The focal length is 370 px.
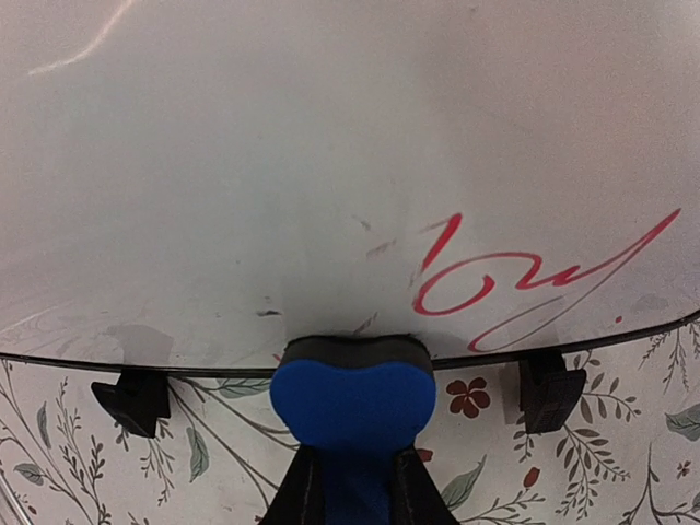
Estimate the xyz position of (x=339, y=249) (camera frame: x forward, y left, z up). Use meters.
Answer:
(0.068, 0.002, 0.002)

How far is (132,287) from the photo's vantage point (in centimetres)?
7.8

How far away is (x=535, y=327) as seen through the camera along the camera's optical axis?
9.1 cm

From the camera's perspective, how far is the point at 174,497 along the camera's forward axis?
0.133 m

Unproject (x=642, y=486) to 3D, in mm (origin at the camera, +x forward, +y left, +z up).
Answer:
(115, -135, -105)

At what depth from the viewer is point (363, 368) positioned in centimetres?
7.7

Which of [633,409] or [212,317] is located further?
[633,409]

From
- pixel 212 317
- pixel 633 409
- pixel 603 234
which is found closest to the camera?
pixel 603 234

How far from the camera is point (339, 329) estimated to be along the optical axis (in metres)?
0.088

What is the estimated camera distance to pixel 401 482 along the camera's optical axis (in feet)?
0.234

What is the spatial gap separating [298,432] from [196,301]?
0.039 meters

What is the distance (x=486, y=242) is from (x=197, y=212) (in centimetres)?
5.3

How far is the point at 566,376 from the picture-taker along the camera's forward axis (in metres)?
0.092

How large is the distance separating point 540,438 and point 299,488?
10.2 centimetres

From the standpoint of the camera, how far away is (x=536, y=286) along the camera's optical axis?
77 millimetres

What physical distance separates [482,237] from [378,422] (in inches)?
1.84

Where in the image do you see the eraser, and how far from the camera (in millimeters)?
[352, 399], 78 millimeters
